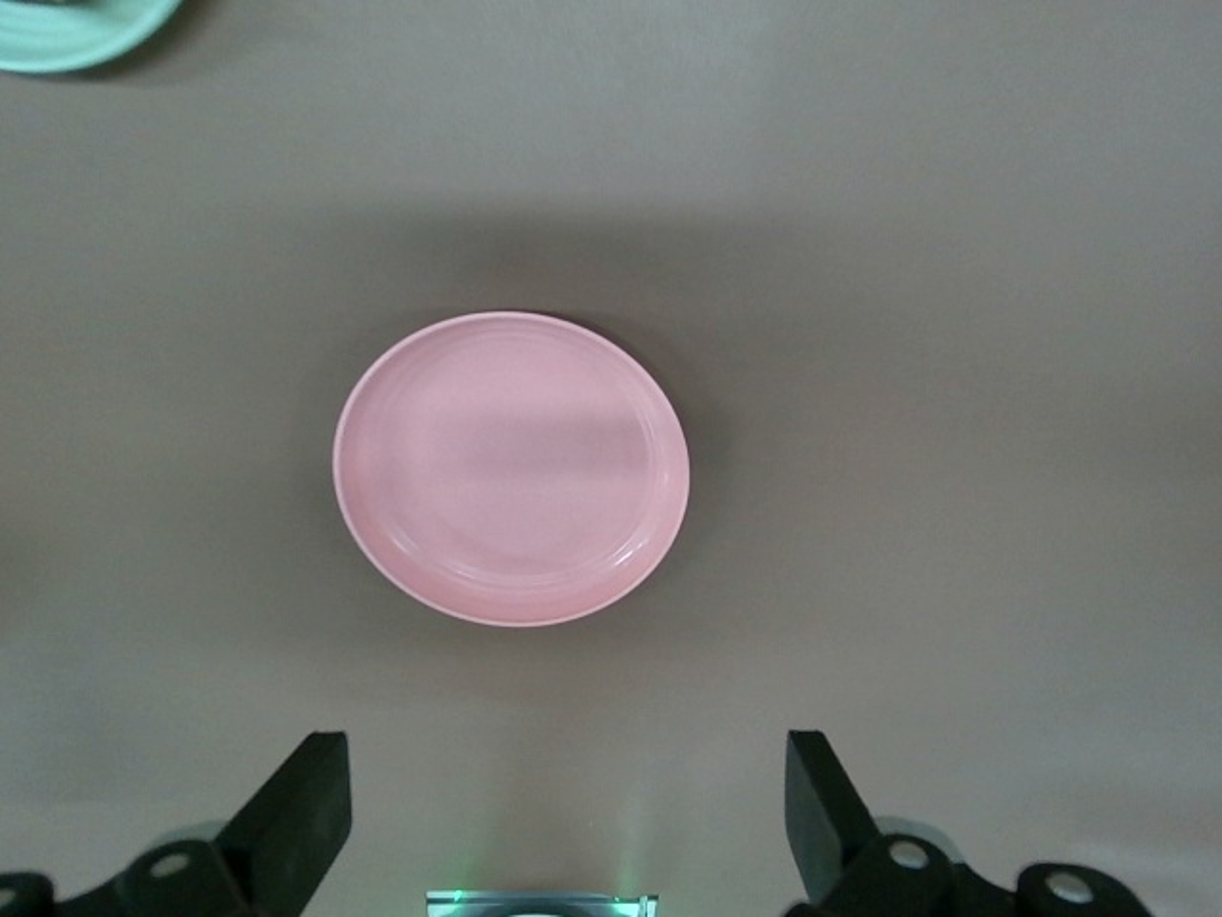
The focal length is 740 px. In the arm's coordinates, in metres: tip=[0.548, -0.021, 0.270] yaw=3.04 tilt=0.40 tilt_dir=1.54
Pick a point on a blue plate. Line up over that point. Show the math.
Blue plate: at (79, 33)
Spot straight below the gripper: (580, 346)
Error right in the picture ≈ -0.220 m
Error up in the picture ≈ 0.153 m
Picture right, in the arm's axes = (cos(yaw), sin(yaw)) = (cos(3.04), sin(3.04)) = (-0.995, 0.101)
Picture up, in the arm's axes = (-sin(yaw), cos(yaw)) = (-0.101, -0.995)
Move = error right * picture right + error up * picture up = -0.220 * (-0.995, 0.101) + 0.153 * (-0.101, -0.995) = (0.203, -0.174) m
Target = tip + move = (0.548, -0.021) + (0.203, -0.174) = (0.751, -0.195) m
Distance to move = sqrt(0.203^2 + (-0.174)^2) = 0.267 m
Lined up already (within 0.02 m)? 0.267 >= 0.02, so no
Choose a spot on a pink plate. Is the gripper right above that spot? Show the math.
Pink plate: at (510, 453)
Spot straight below the gripper: (580, 346)
Error right in the picture ≈ -0.045 m
Error up in the picture ≈ -0.066 m
Picture right, in the arm's axes = (cos(yaw), sin(yaw)) = (cos(3.04), sin(3.04)) = (-0.995, 0.101)
Picture up, in the arm's axes = (-sin(yaw), cos(yaw)) = (-0.101, -0.995)
Move = error right * picture right + error up * picture up = -0.045 * (-0.995, 0.101) + (-0.066) * (-0.101, -0.995) = (0.051, 0.061) m
Target = tip + move = (0.548, -0.021) + (0.051, 0.061) = (0.599, 0.040) m
Distance to move = sqrt(0.051^2 + 0.061^2) = 0.080 m
Lined up (within 0.02 m)? 0.080 >= 0.02, so no
